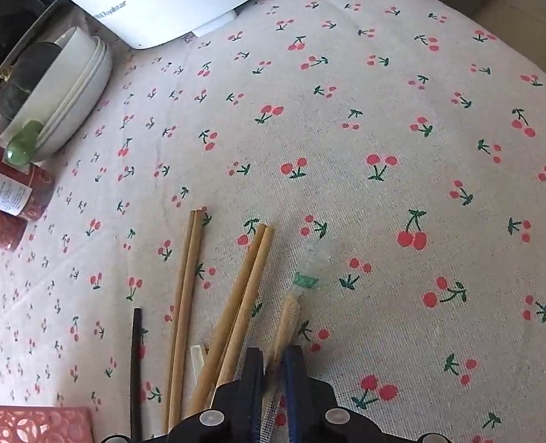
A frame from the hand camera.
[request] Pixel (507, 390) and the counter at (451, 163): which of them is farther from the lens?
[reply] The counter at (451, 163).
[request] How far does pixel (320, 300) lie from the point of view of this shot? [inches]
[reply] 4.9in.
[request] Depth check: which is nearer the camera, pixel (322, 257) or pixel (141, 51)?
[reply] Pixel (322, 257).
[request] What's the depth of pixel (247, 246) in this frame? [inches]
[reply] 5.9in.
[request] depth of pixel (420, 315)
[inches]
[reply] 4.2in.
